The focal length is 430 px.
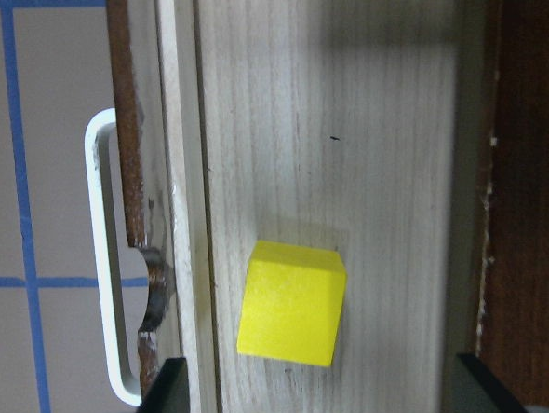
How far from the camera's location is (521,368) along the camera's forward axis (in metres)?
0.172

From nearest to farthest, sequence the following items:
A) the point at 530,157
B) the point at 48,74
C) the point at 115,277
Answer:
the point at 530,157 → the point at 115,277 → the point at 48,74

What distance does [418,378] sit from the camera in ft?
0.872

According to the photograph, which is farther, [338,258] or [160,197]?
[338,258]

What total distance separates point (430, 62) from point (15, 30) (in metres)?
0.333

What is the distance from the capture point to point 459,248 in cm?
25.3

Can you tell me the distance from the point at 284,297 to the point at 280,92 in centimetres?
11.4

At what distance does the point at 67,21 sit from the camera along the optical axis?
36.1 cm

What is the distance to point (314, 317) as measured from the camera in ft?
0.692

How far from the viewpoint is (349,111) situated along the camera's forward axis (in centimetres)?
24.5

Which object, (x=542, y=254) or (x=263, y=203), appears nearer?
(x=542, y=254)

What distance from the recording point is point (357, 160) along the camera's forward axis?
0.815 feet

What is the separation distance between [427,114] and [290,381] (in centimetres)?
18.1

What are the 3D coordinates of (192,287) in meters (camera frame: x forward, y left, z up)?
(0.223, 0.042, -0.042)

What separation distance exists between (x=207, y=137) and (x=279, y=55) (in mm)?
61

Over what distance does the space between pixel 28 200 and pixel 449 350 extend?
1.170 ft

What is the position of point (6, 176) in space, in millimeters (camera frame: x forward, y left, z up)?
(379, 232, 26)

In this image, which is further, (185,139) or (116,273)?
(116,273)

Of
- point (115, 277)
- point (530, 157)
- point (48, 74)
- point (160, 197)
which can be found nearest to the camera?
point (530, 157)

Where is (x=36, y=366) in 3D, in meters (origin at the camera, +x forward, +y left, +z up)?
(0.402, 0.220, -0.148)

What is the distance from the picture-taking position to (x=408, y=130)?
245mm

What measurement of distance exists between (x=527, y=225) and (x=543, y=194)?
0.043ft

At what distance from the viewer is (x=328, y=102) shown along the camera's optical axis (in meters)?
0.245
